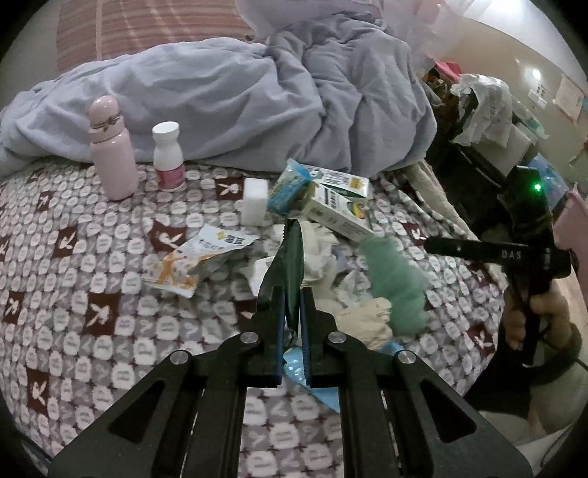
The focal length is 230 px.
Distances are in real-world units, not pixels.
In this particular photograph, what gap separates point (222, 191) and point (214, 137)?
0.09 metres

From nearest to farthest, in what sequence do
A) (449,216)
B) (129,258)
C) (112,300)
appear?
1. (112,300)
2. (129,258)
3. (449,216)

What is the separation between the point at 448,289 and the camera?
28.5 centimetres

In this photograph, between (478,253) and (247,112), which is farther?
(247,112)

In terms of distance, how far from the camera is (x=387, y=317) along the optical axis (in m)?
0.18

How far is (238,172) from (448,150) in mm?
1409

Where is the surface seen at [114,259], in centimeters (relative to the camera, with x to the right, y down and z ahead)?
(-22.2, 2.3, 22.1)

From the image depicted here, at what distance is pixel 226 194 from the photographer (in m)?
0.34

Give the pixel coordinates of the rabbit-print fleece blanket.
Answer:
[92, 316]

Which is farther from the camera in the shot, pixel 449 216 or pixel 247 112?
pixel 449 216

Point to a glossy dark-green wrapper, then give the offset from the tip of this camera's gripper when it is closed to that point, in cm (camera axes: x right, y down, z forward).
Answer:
(290, 268), offset (0.0, -1.9, -0.3)

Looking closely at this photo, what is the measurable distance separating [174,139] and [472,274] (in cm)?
53.4

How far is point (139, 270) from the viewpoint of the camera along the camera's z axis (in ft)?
0.73

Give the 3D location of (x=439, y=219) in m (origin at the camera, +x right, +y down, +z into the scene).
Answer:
(0.287, -0.042, 0.369)

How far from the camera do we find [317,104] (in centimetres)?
31.2

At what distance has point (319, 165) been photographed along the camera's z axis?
36.0 cm

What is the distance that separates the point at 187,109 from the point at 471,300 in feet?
1.82

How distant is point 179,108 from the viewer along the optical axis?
285mm

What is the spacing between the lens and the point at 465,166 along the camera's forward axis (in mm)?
1084
